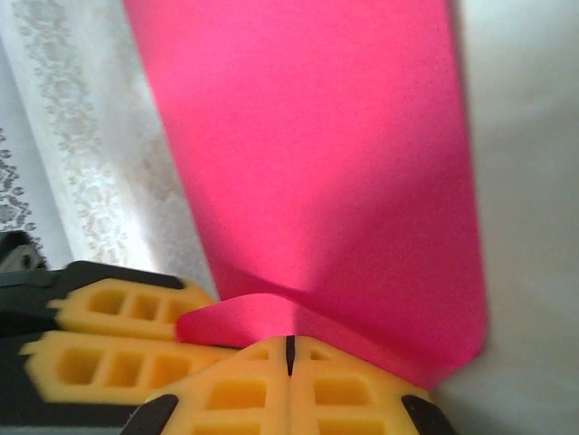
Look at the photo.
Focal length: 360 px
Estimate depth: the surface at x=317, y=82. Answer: ~0.067 m
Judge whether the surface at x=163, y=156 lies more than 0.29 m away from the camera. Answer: no
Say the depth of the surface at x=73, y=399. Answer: ~0.085 m
